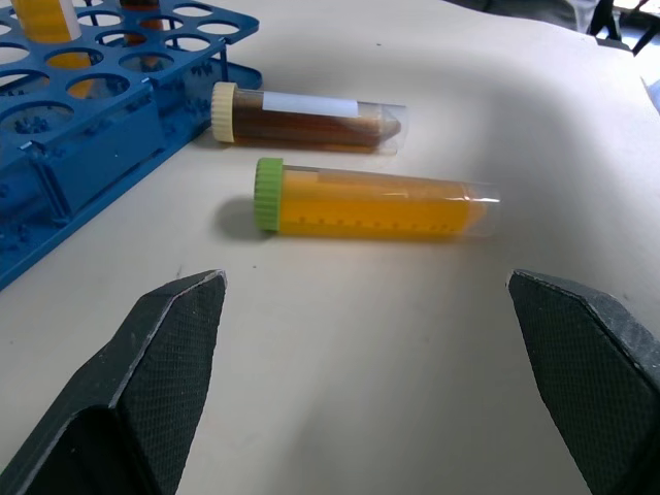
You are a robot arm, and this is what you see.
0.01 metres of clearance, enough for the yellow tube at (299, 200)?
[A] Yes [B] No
[B] No
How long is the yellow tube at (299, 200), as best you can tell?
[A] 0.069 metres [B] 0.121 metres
[B] 0.121 metres
